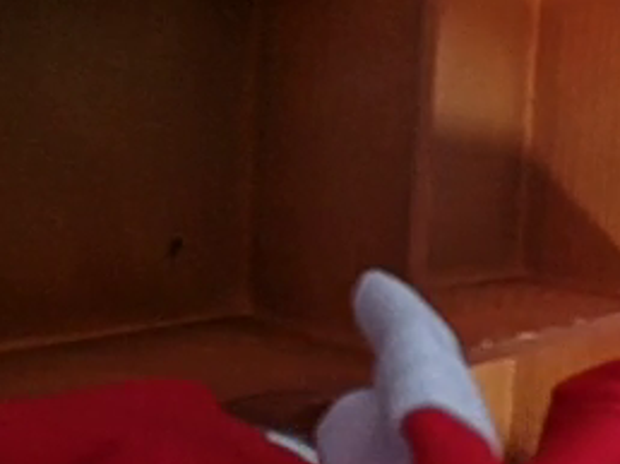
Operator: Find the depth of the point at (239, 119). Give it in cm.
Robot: 15.8 centimetres.
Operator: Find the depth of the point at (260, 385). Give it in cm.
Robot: 11.8 centimetres.
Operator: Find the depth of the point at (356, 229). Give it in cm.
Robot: 13.6 centimetres.
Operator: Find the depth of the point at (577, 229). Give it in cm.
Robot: 20.2 centimetres.
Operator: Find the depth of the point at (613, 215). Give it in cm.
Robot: 19.3 centimetres.
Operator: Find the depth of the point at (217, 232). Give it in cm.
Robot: 15.8 centimetres.
